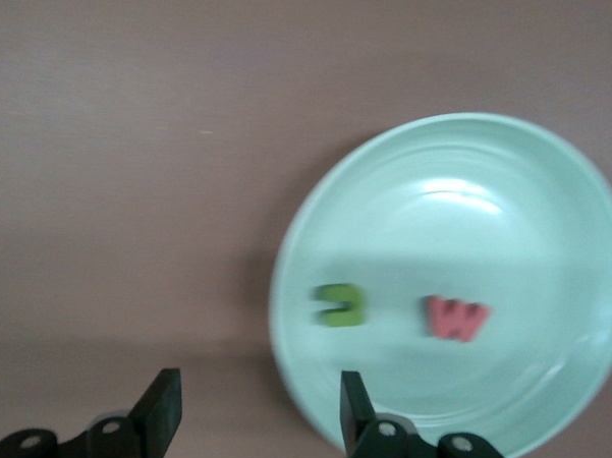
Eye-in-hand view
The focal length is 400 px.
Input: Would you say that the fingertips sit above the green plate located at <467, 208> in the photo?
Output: no
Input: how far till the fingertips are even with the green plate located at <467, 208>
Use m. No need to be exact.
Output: 0.07
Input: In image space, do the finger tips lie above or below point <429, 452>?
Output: above
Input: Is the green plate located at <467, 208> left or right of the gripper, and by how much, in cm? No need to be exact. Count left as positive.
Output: -11
